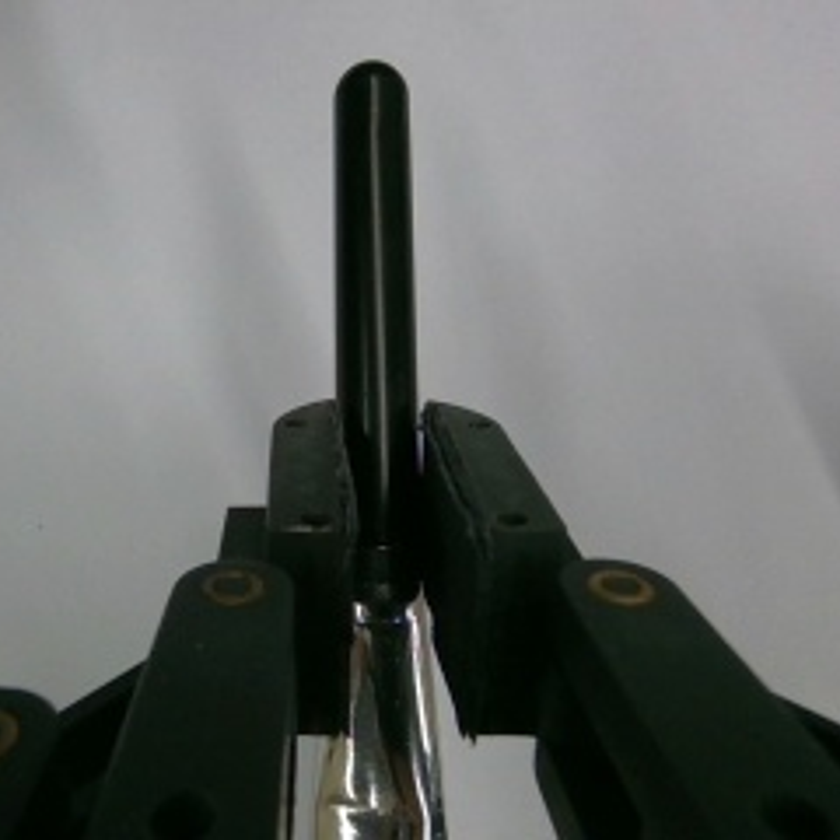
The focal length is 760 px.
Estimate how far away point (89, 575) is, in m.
0.165
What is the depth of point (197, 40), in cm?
18.7
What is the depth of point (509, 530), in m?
0.072
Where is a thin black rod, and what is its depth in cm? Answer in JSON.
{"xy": [372, 183], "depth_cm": 9.2}
